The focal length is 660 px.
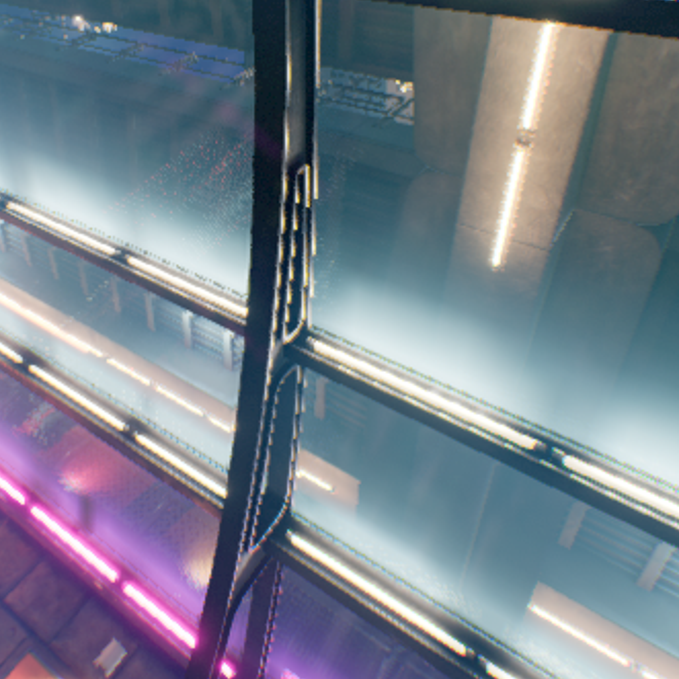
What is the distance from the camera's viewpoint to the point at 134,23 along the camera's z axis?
15.9 metres

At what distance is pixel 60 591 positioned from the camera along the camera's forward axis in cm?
1171

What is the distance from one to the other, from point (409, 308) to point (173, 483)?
7.00 m

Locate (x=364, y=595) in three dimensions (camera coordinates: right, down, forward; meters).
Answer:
(0.16, 2.75, 8.12)

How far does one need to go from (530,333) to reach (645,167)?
11.5 feet

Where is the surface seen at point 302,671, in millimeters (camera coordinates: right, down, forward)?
(-735, 5060, 11456)

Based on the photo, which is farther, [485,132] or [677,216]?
[677,216]

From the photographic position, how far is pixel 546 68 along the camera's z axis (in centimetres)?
934

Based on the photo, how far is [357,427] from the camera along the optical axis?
2114 centimetres

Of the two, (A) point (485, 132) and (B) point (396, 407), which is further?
(A) point (485, 132)

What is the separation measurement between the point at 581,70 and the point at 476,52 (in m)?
1.89

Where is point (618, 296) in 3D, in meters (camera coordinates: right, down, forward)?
(4.63, -0.89, 12.46)

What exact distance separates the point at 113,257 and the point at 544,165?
6535 millimetres

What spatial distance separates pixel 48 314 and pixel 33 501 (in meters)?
14.7

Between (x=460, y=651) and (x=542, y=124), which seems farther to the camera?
(x=542, y=124)

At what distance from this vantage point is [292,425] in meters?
7.62

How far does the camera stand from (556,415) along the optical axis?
13896 millimetres

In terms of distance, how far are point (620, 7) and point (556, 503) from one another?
512 inches

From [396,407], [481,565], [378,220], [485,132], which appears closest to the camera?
[396,407]

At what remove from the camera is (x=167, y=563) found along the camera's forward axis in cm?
1239

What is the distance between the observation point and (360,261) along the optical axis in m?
17.3

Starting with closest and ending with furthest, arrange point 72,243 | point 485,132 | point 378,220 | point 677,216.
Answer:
1. point 72,243
2. point 485,132
3. point 677,216
4. point 378,220

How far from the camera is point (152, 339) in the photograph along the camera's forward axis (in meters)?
23.2
